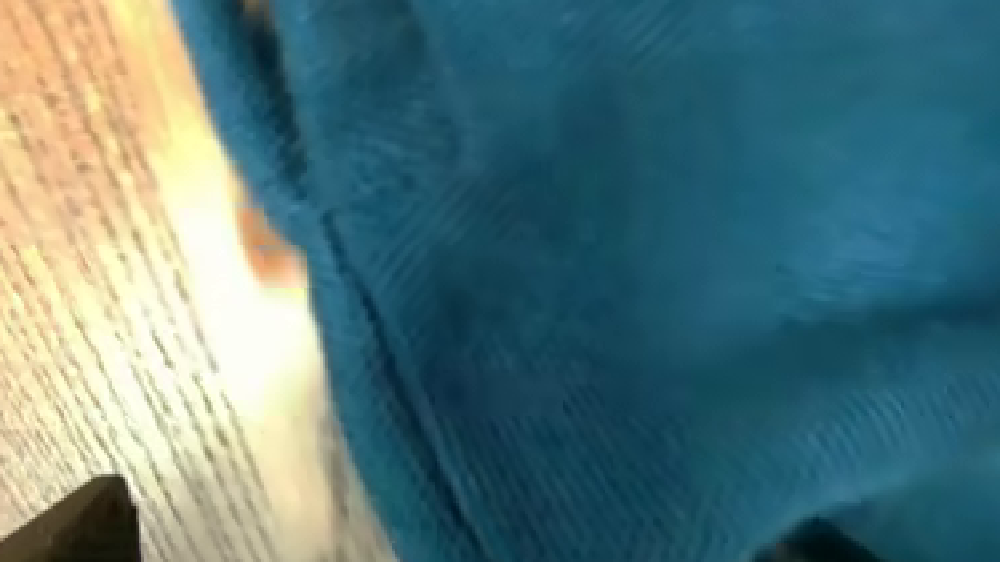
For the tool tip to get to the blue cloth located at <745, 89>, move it 29mm to the right, 48mm up and 5mm forward.
